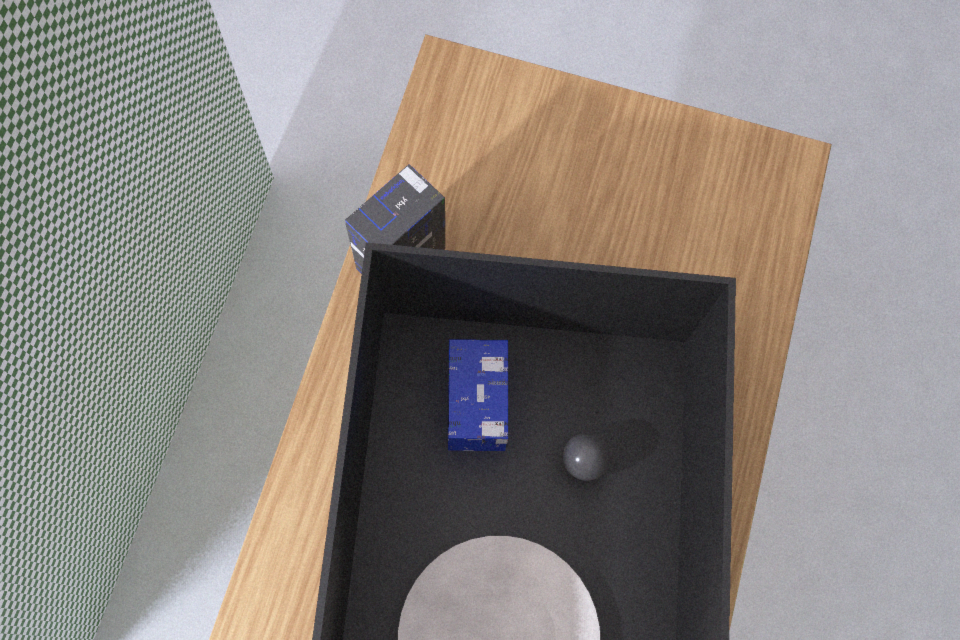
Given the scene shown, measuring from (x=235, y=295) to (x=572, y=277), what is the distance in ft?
3.56

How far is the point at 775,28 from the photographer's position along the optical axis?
229.7 centimetres

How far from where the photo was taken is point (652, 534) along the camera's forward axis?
1.27 metres

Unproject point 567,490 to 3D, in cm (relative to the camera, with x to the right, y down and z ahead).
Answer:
(10.6, 20.6, 128.1)

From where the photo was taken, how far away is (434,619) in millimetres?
1223

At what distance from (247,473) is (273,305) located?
0.33 meters

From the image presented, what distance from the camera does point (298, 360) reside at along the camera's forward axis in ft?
6.70

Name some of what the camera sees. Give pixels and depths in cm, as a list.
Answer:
- box (399, 216): 121.5 cm

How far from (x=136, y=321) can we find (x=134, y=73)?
1.379 ft

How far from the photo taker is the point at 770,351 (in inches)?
52.94

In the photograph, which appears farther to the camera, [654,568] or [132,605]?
[132,605]

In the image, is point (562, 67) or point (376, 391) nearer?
point (376, 391)

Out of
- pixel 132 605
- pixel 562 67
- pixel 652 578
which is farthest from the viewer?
pixel 562 67

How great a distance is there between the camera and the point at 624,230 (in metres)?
1.39

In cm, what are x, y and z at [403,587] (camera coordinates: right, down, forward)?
(-9.0, 31.3, 124.1)

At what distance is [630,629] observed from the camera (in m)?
1.23

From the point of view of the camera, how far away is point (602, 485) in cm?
128.4

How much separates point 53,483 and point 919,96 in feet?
6.09
